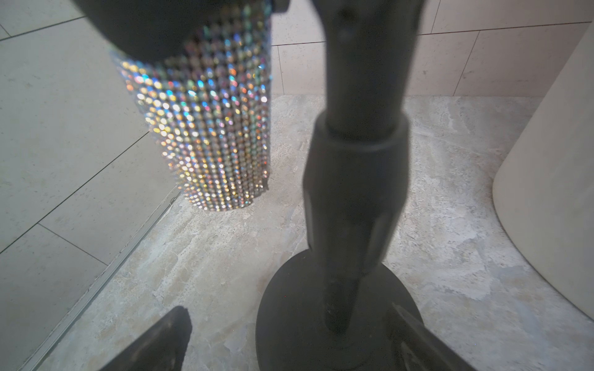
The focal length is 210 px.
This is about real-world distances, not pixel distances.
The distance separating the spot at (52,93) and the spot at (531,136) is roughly 0.388m.
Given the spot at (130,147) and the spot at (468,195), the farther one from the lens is the spot at (130,147).
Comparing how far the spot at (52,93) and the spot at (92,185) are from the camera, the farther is the spot at (92,185).
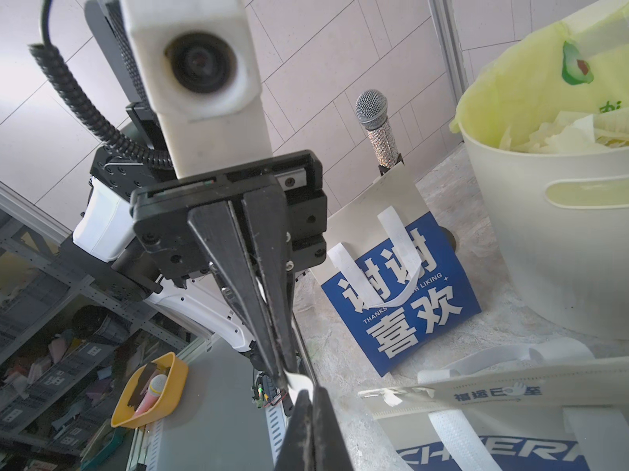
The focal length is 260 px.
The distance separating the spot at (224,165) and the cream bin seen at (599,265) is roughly 0.363m.
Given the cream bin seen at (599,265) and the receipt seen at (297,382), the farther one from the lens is the cream bin.
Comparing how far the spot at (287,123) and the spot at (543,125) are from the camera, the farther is the spot at (287,123).
